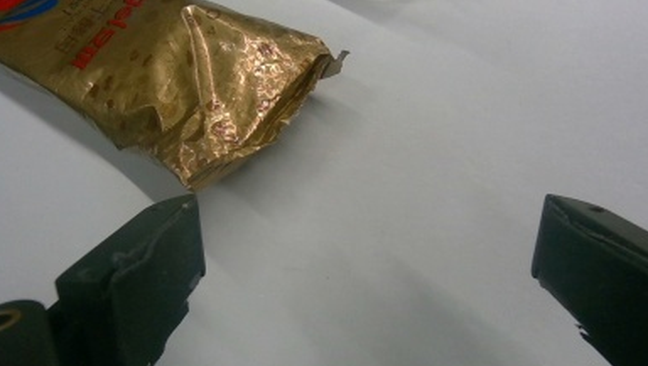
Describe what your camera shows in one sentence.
A crinkled gold foil packet with red lettering lies on a plain white surface, with dark gripper fingers visible at the lower left and right edges.

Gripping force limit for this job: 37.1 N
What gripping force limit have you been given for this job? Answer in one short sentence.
The gripping force limit is 37.1 N.

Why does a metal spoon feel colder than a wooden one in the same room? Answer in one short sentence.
Metal conducts heat away from your skin faster than wood does.

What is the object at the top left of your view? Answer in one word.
Packet

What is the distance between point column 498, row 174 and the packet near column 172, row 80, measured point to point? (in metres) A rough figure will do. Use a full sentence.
The estimated distance from the packet near column 172, row 80 to point column 498, row 174 is 0.14m.

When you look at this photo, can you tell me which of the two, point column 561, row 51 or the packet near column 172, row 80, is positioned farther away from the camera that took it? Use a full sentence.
Between the packet near column 172, row 80 and point column 561, row 51, the one that lies farther from the camera is point column 561, row 51.

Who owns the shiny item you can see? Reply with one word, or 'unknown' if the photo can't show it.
Unknown

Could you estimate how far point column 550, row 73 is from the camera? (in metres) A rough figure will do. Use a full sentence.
The distance between the lens and point column 550, row 73 is 0.19m.

